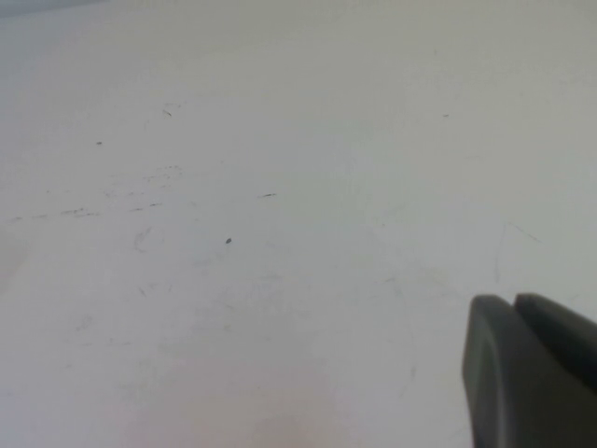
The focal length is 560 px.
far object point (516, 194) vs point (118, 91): point (118, 91)
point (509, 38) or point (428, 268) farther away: point (509, 38)
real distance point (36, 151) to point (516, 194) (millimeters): 388
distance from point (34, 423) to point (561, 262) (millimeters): 290
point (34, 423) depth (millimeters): 289
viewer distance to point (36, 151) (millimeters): 491
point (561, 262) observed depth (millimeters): 313
